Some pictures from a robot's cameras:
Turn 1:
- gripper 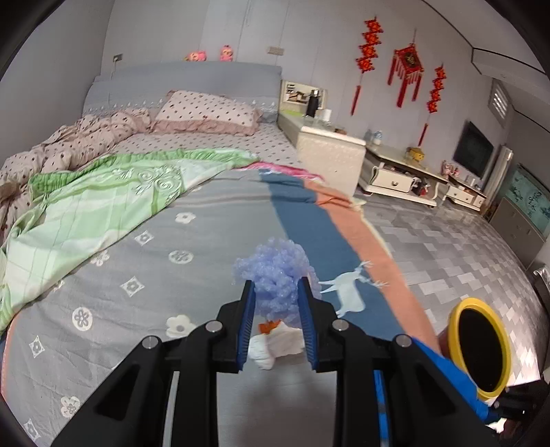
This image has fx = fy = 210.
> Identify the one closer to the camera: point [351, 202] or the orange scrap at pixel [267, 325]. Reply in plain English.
Weighing point [351, 202] against the orange scrap at pixel [267, 325] for camera distance, the nearer is the orange scrap at pixel [267, 325].
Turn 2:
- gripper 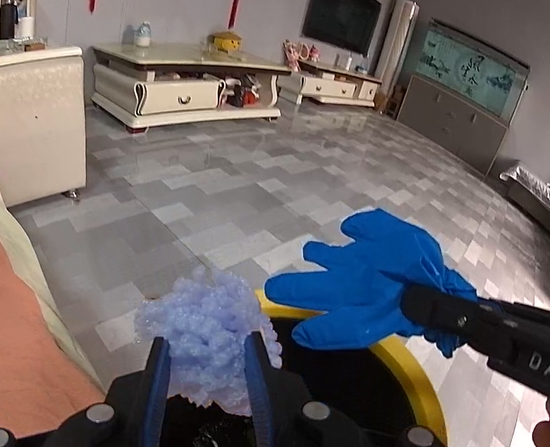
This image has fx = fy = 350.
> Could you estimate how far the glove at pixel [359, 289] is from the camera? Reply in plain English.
The camera is separated from the glove at pixel [359, 289] by 212 mm.
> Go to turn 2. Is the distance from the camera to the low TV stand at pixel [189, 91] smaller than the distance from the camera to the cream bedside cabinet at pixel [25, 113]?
no
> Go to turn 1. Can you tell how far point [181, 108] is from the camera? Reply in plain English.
The camera sees point [181, 108] at a depth of 1256 mm.
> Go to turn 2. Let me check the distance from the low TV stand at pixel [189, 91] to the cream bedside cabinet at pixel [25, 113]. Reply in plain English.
A string stretched from the low TV stand at pixel [189, 91] to the cream bedside cabinet at pixel [25, 113] would measure 1185 mm.
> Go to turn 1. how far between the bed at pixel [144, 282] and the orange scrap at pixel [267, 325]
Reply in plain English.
A string stretched from the bed at pixel [144, 282] to the orange scrap at pixel [267, 325] would measure 222 mm.
